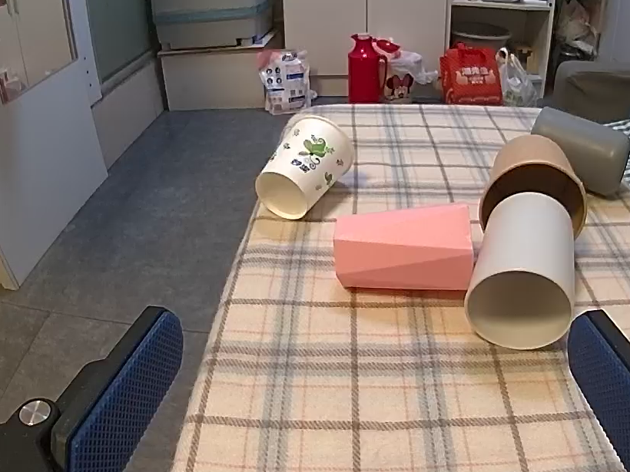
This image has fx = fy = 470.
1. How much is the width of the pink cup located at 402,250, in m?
Just about 0.058 metres.
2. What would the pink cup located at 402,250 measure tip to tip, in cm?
That's around 9.7 centimetres.
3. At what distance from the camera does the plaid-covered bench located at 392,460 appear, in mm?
Close to 228 millimetres.
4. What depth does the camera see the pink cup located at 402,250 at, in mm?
Somewhere near 318 millimetres.
